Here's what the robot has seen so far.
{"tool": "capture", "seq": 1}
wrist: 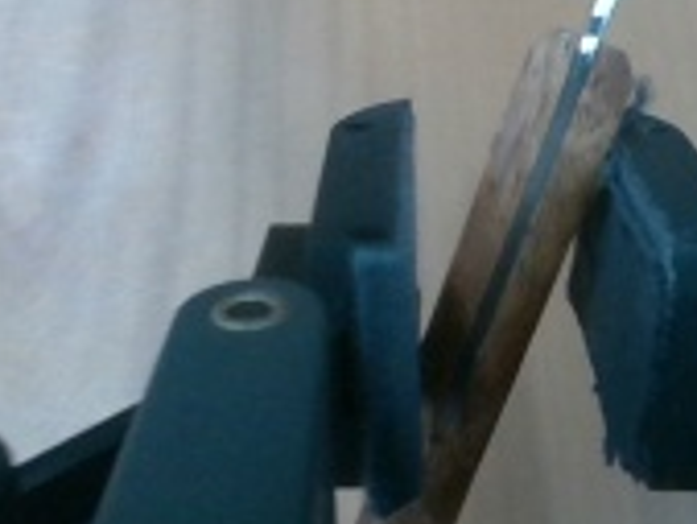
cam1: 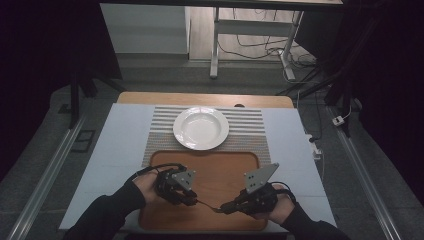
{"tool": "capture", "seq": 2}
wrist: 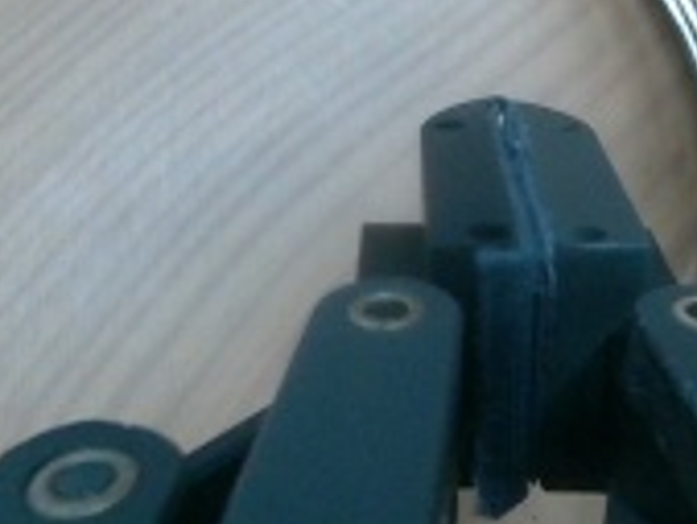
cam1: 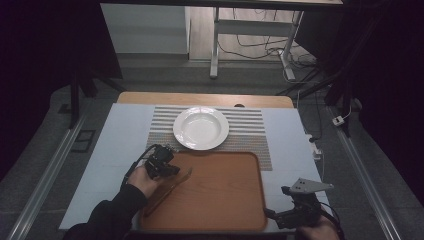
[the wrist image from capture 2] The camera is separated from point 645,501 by 8.1 centimeters.
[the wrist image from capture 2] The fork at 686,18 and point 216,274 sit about 7.6 centimeters from each other.
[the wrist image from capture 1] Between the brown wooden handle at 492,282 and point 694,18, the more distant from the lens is point 694,18.
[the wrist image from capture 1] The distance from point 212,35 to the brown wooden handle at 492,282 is 9.6 centimeters.
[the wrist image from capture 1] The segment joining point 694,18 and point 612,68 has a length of 9.4 centimeters.
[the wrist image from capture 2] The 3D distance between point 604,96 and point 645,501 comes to 6.3 centimeters.
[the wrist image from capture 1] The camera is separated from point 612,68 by 8.4 centimeters.
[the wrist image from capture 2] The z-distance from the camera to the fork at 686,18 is 12.6 centimeters.
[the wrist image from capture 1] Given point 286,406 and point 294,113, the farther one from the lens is point 294,113.
